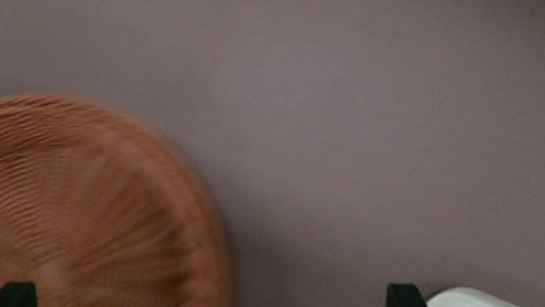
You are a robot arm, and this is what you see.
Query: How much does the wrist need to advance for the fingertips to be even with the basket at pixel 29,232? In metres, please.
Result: The remaining forward travel before the fingers are even with the basket at pixel 29,232 is 0.323m.
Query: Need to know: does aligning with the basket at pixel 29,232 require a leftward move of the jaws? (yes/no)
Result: Yes.
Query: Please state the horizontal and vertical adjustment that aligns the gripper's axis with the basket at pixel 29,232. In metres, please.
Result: The in-plane displacement from the gripper axis to the basket at pixel 29,232 amounts to 0.181m to the left and 0.114m down.
